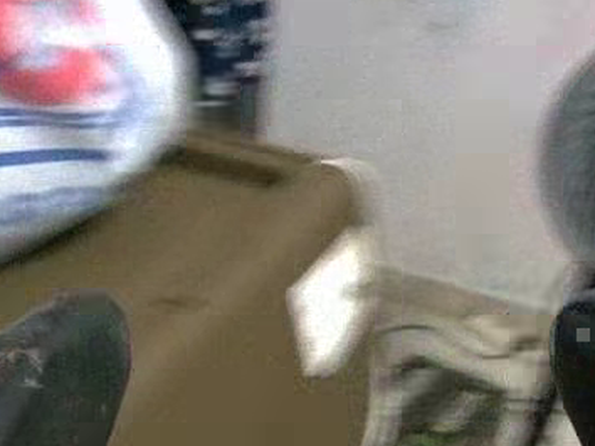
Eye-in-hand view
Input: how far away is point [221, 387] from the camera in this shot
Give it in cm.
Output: Close to 26.1 cm.
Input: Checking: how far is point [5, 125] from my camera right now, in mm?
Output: Depth: 267 mm.
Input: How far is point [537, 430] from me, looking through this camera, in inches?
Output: It's about 34.7 in away.
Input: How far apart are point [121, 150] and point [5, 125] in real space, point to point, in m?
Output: Estimated: 0.059 m.
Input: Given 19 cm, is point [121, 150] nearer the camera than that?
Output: no
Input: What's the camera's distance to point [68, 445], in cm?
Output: It's roughly 7.5 cm from the lens.
